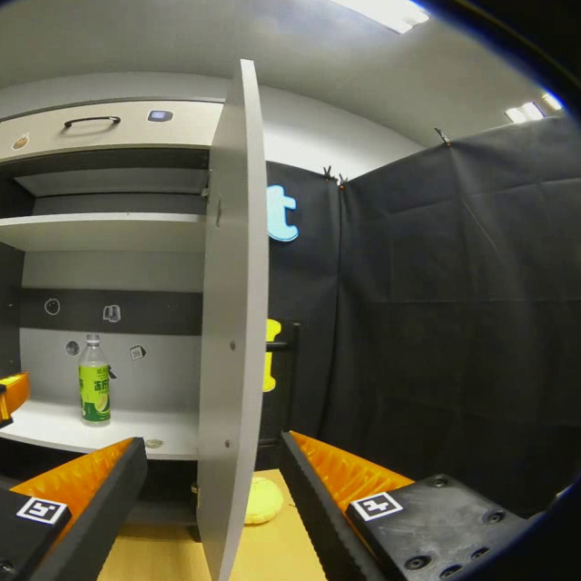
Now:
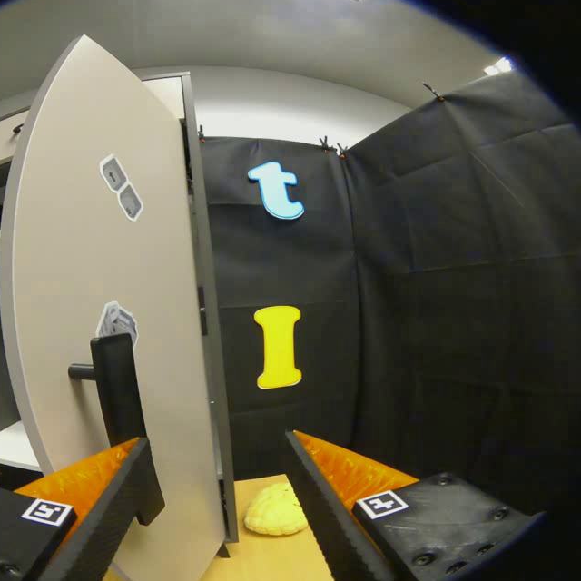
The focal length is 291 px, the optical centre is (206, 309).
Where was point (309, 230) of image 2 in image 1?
[299, 253]
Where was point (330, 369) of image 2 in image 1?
[302, 381]
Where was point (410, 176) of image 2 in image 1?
[401, 215]
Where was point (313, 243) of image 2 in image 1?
[302, 266]
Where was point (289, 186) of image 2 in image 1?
[288, 210]
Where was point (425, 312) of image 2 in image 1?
[394, 337]
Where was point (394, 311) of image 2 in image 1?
[366, 334]
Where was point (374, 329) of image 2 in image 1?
[345, 349]
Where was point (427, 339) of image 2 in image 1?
[393, 362]
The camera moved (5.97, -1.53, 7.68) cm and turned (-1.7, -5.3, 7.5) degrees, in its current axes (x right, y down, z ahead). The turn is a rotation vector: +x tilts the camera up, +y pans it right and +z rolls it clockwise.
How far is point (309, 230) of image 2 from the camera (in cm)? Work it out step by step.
Same point in image 1: (299, 253)
Lens distortion: too large to triangulate
Depth by eye ~ 98.3 cm
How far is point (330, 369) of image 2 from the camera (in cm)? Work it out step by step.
Same point in image 1: (302, 381)
Lens distortion: too large to triangulate
Depth by eye ~ 98.1 cm
